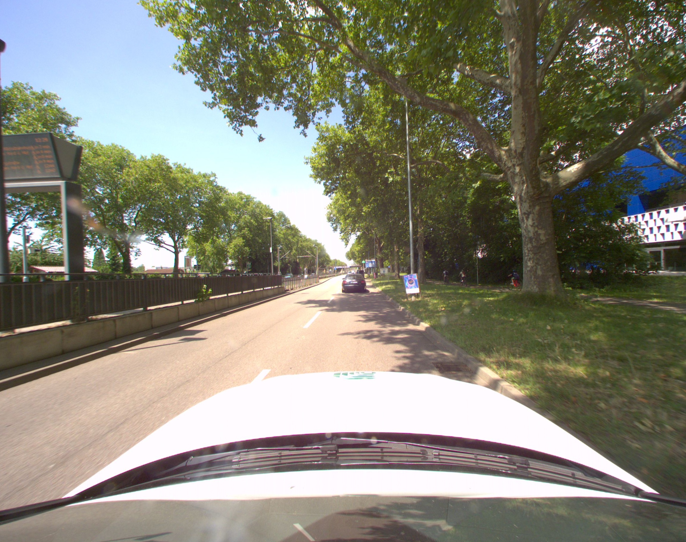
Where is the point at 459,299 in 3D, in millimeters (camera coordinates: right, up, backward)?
(4329, -1052, -9673)

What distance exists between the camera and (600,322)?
520cm

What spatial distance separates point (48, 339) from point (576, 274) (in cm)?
2931

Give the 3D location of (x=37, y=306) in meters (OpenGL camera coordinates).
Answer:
(-5.13, -0.58, -4.59)

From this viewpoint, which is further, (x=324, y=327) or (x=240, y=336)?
(x=324, y=327)

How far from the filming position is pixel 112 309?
5941 millimetres

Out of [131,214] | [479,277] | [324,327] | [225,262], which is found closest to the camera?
[324,327]

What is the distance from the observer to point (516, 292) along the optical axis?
7990mm

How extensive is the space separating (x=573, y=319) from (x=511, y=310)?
1171 millimetres

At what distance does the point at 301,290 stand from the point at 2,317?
58.0ft

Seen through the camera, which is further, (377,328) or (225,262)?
(225,262)

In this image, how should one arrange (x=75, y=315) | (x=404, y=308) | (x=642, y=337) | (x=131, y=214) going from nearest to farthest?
(x=642, y=337) < (x=75, y=315) < (x=404, y=308) < (x=131, y=214)

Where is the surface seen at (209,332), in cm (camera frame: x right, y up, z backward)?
(-331, -151, -664)

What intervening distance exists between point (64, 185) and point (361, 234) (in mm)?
57692

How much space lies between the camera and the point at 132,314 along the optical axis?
6.27 metres

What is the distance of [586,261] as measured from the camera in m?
22.6

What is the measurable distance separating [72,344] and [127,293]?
159cm

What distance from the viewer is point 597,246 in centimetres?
1929

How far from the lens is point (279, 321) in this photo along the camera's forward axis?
803 cm

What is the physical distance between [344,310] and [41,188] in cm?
826

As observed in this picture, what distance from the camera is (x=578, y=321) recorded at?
5.15 metres

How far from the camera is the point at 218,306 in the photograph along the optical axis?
33.1 feet

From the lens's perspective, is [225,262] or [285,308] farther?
[225,262]
